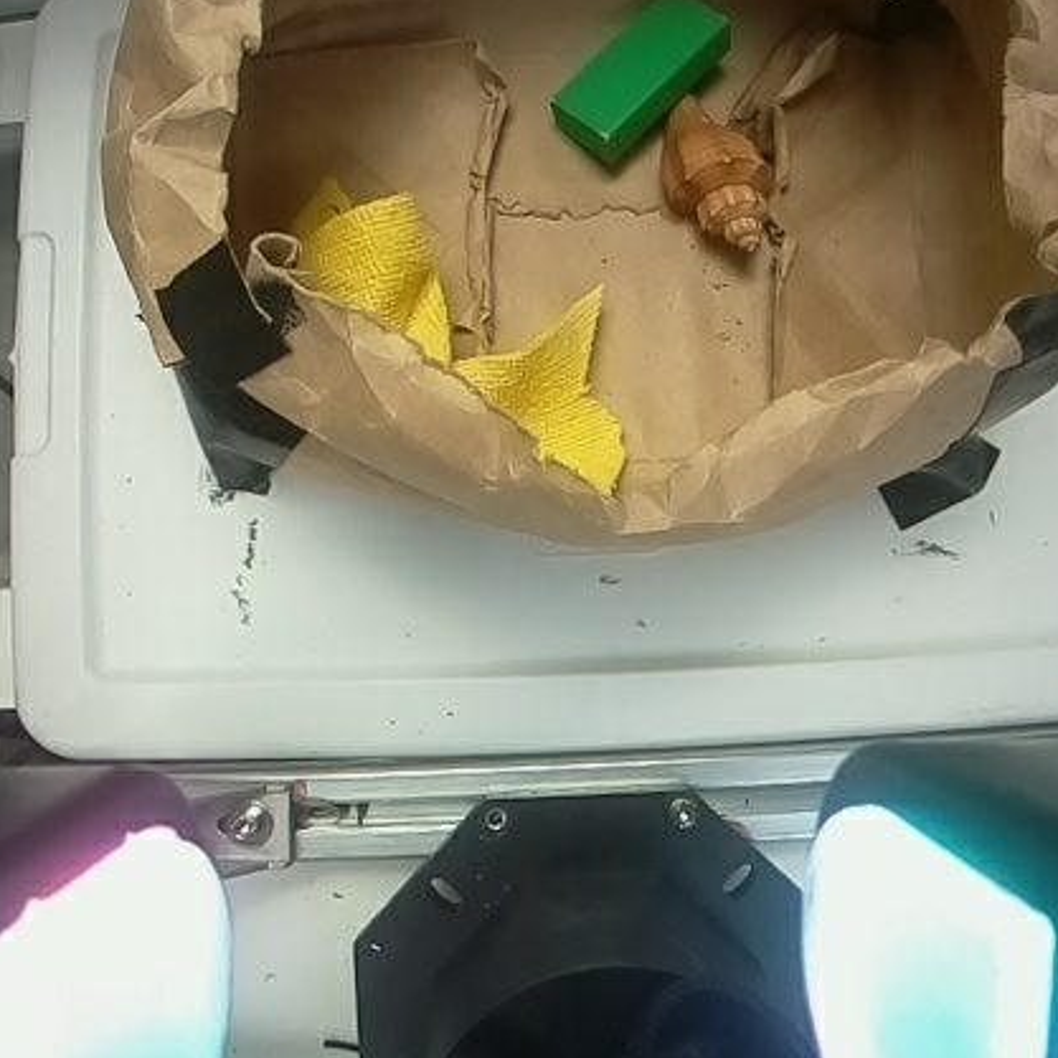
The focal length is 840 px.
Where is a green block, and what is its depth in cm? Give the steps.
Pixel: (643, 77)
Opposite edges: (572, 141), (711, 7)
Size in pixels = sqrt((711 - 572)^2 + (141 - 7)^2) = 193 px
True size ≈ 6.6 cm
Depth = focal length * true size / size in pixels = 840 * 6.6 / 193 = 28.7 cm
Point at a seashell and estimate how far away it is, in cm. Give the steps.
Pixel: (716, 183)
Opposite edges: (689, 220), (745, 136)
Size in pixels = sqrt((745 - 689)^2 + (220 - 136)^2) = 101 px
True size ≈ 3.2 cm
Depth = focal length * true size / size in pixels = 840 * 3.2 / 101 = 26.6 cm
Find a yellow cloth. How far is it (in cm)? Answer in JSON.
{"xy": [526, 381], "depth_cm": 26.1}
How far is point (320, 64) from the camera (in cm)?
29.6
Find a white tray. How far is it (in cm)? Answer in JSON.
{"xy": [597, 640], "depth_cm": 28.5}
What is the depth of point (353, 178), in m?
0.294
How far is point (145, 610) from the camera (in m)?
0.290
